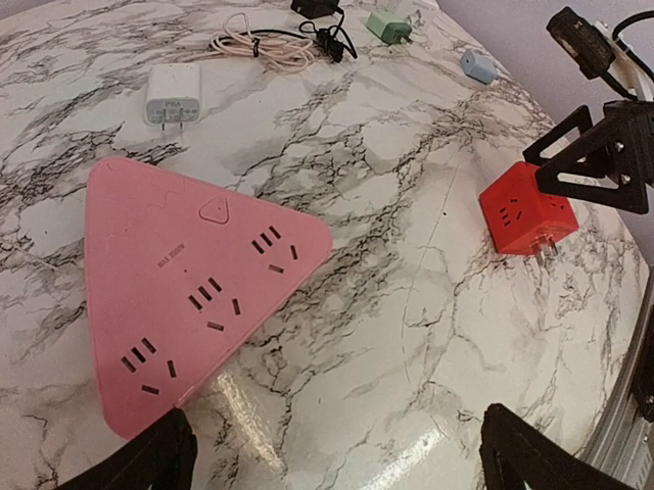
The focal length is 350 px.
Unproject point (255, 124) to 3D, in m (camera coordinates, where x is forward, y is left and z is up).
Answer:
(0.248, 0.059, 0.098)

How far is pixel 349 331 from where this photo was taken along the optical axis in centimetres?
20.3

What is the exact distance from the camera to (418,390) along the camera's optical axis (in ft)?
0.655

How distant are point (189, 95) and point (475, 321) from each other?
260 mm

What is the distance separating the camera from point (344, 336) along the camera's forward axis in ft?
0.656

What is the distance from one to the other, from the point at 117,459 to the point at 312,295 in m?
0.151

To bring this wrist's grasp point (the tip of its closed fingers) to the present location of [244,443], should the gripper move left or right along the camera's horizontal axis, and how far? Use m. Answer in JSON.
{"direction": "left", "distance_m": 0.047}

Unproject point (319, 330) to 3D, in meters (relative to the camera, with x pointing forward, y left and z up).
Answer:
(0.197, 0.008, -0.045)

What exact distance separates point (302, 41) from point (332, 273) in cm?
25.8

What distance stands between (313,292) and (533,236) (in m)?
0.186

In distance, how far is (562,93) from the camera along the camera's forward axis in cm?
46.3

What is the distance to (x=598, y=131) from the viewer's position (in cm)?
16.0

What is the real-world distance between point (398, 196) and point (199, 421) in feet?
0.679

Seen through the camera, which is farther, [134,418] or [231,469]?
[231,469]

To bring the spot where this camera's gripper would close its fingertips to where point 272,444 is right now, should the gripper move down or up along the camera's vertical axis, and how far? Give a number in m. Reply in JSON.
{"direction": "down", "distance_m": 0.048}

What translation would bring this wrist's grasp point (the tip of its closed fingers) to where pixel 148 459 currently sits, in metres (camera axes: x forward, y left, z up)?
(-0.026, 0.047, 0.001)

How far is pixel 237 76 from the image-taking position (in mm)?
267

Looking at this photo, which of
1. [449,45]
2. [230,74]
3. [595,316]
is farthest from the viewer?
[449,45]

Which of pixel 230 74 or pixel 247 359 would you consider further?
pixel 230 74

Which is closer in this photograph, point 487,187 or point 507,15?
point 487,187

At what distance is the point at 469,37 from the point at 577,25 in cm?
43.2

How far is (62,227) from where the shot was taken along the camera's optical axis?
16.7 cm

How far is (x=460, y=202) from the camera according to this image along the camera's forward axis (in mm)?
286

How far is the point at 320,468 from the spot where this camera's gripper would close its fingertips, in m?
0.094

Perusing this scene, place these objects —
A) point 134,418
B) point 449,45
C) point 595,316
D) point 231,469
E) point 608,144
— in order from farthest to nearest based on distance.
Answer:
1. point 449,45
2. point 595,316
3. point 608,144
4. point 231,469
5. point 134,418

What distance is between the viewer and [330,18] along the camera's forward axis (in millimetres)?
366

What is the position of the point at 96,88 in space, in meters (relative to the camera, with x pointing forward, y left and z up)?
(0.215, 0.194, 0.134)
